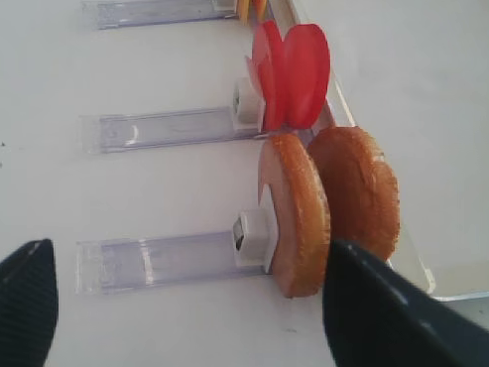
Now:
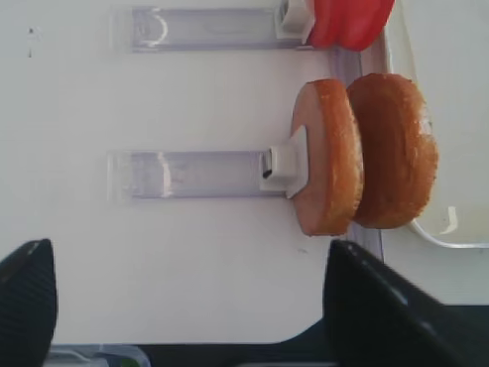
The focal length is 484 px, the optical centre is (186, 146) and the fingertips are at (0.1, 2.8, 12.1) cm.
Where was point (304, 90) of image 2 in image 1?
[262, 152]
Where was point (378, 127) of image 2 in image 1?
[334, 170]
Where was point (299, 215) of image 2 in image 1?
[278, 281]
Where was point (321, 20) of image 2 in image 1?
[270, 100]
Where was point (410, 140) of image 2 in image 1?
[366, 169]
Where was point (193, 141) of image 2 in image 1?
[165, 228]
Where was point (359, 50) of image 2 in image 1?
[309, 125]
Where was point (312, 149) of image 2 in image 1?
[277, 199]
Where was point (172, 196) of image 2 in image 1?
[146, 285]
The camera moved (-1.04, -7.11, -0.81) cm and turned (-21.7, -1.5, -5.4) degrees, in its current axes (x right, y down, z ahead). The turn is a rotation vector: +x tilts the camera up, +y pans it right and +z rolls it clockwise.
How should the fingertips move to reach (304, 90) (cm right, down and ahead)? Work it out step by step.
Match in image 1: (262, 152)
Lens distortion: small
With the camera's turn undone = (262, 152) rotated by (21.7, 1.5, 5.4) degrees = (289, -31)
Shift in y = -31 - 90 = -121 px
Pixels from centre = -31 - 146 = -177 px
Depth = (focal length * move down - pixels from centre * move ahead) / shift = (484 * (-7.11) - (-177) * (-0.81)) / (-121) = (-3441.24 - 143.37) / (-121) = -3584.61 / (-121) = 29.6 cm
Right of the camera = (x - centre x) * depth / focal length = (304 - 186) * 29.6 / 484 = 7.2 cm
Down from the camera = (y - centre y) * depth / focal length = (90 - 146) * 29.6 / 484 = -3.4 cm
Offset = (right, down, depth) - fingertips = (7.2, -3.4, 29.6) - (0.1, 2.8, 12.1) = (7.1, -6.2, 17.5) cm
Between the fingers? no
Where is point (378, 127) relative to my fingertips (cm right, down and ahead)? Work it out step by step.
Match in image 1: (334, 170)
Lens distortion: small
With the camera's turn undone = (334, 170) rotated by (21.7, 1.5, 5.4) degrees = (362, -4)
Shift in y = -4 - 127 = -131 px
Pixels from centre = -4 - 146 = -150 px
Depth = (focal length * move down - pixels from centre * move ahead) / shift = (484 * (-7.11) - (-150) * (-0.81)) / (-131) = (-3441.24 - 121.5) / (-131) = -3562.74 / (-131) = 27.2 cm
Right of the camera = (x - centre x) * depth / focal length = (378 - 186) * 27.2 / 484 = 10.8 cm
Down from the camera = (y - centre y) * depth / focal length = (127 - 146) * 27.2 / 484 = -1.1 cm
Offset = (right, down, depth) - fingertips = (10.8, -1.1, 27.2) - (0.1, 2.8, 12.1) = (10.7, -3.9, 15.1) cm
Between the fingers? no
